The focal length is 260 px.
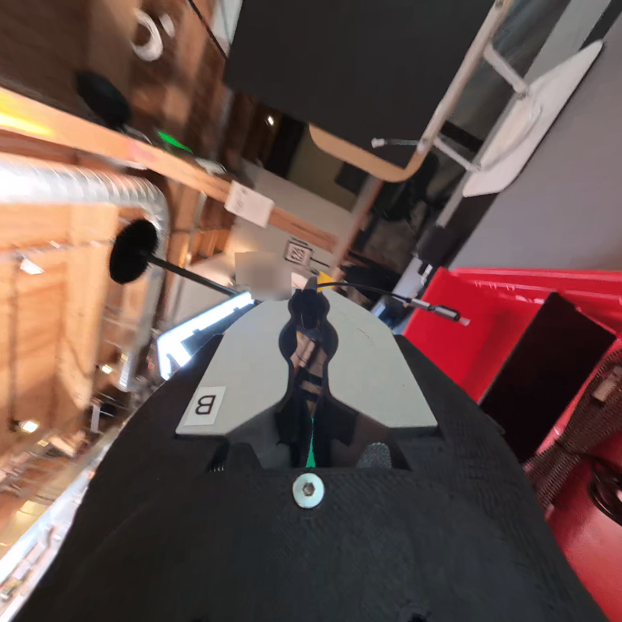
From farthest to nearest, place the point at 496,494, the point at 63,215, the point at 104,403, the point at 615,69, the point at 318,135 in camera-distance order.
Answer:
the point at 104,403 > the point at 63,215 > the point at 318,135 > the point at 615,69 > the point at 496,494

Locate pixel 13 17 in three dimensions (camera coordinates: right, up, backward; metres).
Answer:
(-2.060, 2.036, -1.807)

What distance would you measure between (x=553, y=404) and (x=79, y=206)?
3.90 m

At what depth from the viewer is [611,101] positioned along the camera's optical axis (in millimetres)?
329

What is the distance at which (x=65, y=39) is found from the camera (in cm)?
213.5

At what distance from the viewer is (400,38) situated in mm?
442

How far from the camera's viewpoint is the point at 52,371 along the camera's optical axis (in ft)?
11.48

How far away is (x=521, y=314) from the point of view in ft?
1.01

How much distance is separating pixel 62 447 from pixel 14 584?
1922mm

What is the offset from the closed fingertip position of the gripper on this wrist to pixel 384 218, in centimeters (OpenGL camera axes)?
(63.7, 79.9, -213.0)

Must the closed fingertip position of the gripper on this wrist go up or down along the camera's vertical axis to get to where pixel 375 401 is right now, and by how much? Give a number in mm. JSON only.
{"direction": "down", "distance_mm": 34}

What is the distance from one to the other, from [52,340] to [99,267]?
3.965ft

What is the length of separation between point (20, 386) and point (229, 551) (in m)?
4.70

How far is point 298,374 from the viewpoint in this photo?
7.192 feet

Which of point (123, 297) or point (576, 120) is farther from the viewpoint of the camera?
point (123, 297)

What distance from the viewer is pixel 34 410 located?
348.1 cm

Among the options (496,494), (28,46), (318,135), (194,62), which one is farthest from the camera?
(194,62)

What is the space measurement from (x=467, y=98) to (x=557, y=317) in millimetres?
3986

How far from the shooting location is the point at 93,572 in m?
0.04

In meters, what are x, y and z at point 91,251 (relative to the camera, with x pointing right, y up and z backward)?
(-2.488, 0.675, -2.962)

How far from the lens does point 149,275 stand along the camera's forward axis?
10.666 feet

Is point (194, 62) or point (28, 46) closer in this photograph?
point (28, 46)

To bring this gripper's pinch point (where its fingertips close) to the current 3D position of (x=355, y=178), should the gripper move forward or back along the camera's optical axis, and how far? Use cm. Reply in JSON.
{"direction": "forward", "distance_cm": 221.7}

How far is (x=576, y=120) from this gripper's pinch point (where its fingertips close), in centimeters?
50.9

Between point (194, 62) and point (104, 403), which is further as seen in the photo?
point (104, 403)

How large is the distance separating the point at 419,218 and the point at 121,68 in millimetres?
3150

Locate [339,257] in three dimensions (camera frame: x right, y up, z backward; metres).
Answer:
(0.198, 0.379, -1.845)
